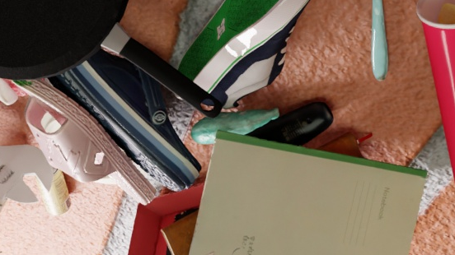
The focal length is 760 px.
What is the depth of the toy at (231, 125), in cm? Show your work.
Edge pixels: (190, 135), (279, 110)
Real size across the line of sight ~ 10.0 cm
Size in pixels = sqrt((279 - 190)**2 + (135 - 110)**2) = 92 px
Distance from the camera = focal length * real size / size in pixels = 760 * 10.0 / 92 = 82.6 cm
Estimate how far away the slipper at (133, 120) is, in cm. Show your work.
Edge pixels: (72, 67), (194, 183)
Real size across the line of sight ~ 19.0 cm
Size in pixels = sqrt((194 - 72)**2 + (183 - 67)**2) = 168 px
Distance from the camera = focal length * real size / size in pixels = 760 * 19.0 / 168 = 86.0 cm
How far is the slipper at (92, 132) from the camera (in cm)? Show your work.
Edge pixels: (30, 80), (154, 198)
Real size across the line of sight ~ 19.7 cm
Size in pixels = sqrt((154 - 30)**2 + (198 - 80)**2) = 171 px
Distance from the camera = focal length * real size / size in pixels = 760 * 19.7 / 171 = 87.6 cm
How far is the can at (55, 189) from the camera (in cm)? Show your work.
Edge pixels: (53, 169), (64, 213)
Real size across the line of sight ~ 6.4 cm
Size in pixels = sqrt((64 - 53)**2 + (213 - 169)**2) = 45 px
Distance from the camera = focal length * real size / size in pixels = 760 * 6.4 / 45 = 108.1 cm
